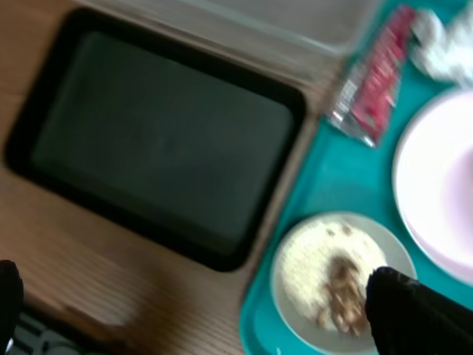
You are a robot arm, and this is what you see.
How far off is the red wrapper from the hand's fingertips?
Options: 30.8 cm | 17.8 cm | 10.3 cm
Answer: 30.8 cm
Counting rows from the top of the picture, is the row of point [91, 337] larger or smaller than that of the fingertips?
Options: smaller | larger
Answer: larger
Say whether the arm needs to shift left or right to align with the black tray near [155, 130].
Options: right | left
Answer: left
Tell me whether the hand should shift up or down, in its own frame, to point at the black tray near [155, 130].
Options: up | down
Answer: down
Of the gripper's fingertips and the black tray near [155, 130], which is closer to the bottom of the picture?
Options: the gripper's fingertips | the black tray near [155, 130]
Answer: the gripper's fingertips
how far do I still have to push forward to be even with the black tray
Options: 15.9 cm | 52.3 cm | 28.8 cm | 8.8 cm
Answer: 28.8 cm
